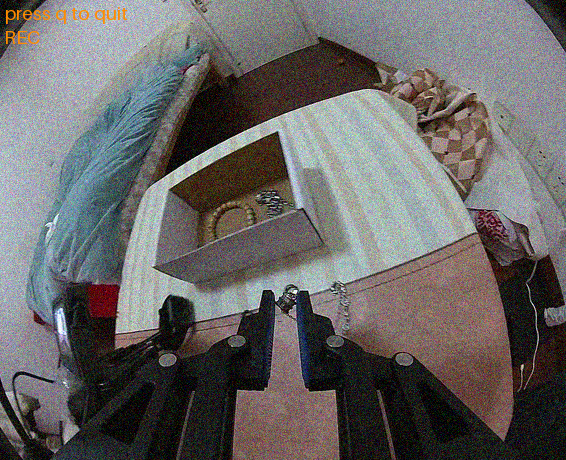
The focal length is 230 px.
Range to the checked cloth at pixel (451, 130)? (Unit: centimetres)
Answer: Maybe 48.2 centimeters.
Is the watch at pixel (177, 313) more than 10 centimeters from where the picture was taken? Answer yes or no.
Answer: Yes.
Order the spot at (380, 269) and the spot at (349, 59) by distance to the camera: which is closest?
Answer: The spot at (380, 269) is in front.
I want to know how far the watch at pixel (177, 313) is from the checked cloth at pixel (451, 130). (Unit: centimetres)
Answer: Straight line: 78.2 centimeters.
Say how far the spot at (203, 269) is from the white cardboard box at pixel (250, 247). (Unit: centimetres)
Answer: I'd say 6.9 centimeters.
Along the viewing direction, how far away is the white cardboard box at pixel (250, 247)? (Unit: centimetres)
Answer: The depth is 21.4 centimeters.
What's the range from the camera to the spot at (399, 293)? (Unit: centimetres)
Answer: I'd say 17.8 centimeters.
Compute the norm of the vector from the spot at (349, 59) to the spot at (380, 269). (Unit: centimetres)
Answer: Roughly 179.6 centimeters in a straight line.
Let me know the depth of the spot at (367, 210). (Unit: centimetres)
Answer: It's roughly 22.9 centimeters from the lens.
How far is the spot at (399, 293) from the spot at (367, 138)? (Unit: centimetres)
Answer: The distance is about 20.7 centimeters.
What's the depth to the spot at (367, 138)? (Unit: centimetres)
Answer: 27.6 centimeters or so.
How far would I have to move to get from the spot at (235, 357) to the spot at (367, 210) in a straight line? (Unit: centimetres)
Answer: They're about 20.5 centimeters apart.
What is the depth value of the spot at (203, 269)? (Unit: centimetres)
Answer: 24.1 centimeters or so.
